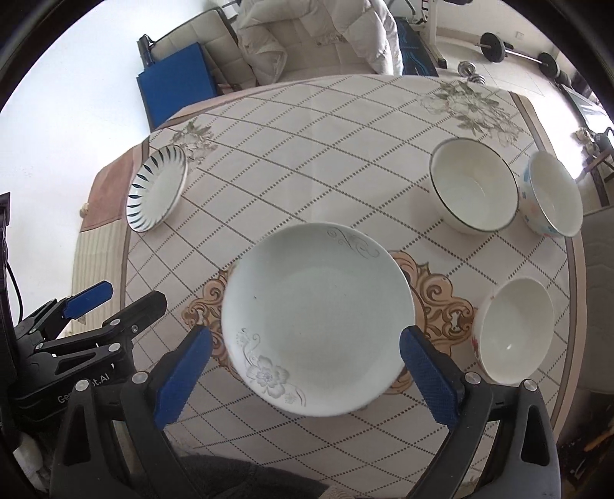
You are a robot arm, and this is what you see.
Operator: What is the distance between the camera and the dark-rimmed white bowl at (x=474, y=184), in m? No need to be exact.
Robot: 0.24 metres
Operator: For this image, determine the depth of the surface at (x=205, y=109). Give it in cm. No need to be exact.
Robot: 40 centimetres
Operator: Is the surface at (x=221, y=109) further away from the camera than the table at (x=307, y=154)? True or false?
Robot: true
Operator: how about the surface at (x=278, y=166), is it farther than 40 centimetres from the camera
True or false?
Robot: false
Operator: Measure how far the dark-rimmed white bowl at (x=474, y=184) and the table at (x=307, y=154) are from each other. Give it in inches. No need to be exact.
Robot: 9 inches
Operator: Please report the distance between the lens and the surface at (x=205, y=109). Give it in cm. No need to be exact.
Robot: 40 centimetres
